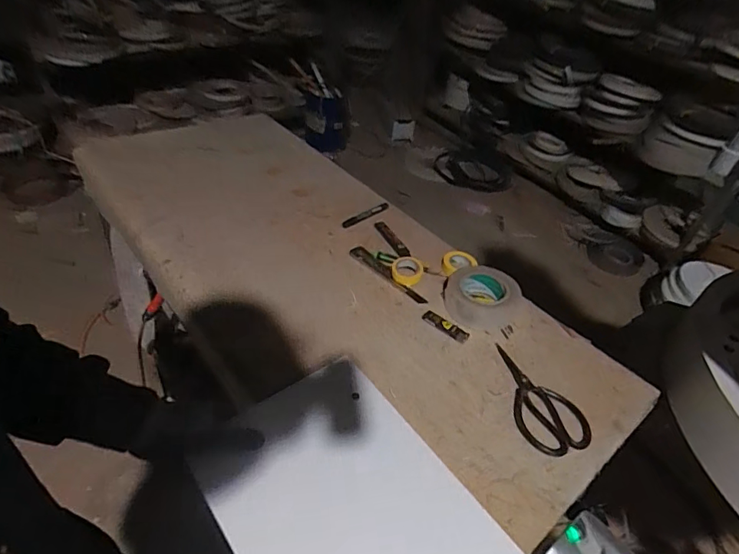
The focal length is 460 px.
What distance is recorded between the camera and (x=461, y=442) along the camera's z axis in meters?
0.627

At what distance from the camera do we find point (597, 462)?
0.614m

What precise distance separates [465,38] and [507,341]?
5.790 feet

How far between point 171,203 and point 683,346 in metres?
0.974

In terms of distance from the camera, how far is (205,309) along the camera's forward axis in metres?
0.773

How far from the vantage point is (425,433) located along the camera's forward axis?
0.634 metres

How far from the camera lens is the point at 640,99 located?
1.779 m

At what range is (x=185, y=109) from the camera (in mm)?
2490

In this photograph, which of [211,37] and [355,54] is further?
[355,54]

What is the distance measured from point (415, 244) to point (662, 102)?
172.6 cm

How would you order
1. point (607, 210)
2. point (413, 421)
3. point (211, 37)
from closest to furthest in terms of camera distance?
point (413, 421) < point (211, 37) < point (607, 210)

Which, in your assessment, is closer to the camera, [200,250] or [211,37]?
[200,250]

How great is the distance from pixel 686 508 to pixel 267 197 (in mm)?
1103

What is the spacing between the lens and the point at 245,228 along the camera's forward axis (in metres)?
0.904

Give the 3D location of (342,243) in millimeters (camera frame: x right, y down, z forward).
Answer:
(-53, -68, 922)

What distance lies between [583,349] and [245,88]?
2.375 meters

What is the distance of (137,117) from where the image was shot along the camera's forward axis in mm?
2376

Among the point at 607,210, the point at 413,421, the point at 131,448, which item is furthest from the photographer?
the point at 607,210

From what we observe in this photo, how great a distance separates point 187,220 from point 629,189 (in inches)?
87.33

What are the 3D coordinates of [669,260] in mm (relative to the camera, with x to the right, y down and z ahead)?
(1440, -81, 2217)

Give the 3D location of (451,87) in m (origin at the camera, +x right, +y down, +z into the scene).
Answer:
(0.464, -1.069, 2.609)

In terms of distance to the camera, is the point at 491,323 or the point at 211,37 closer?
the point at 491,323

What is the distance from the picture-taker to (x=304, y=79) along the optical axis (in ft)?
8.626
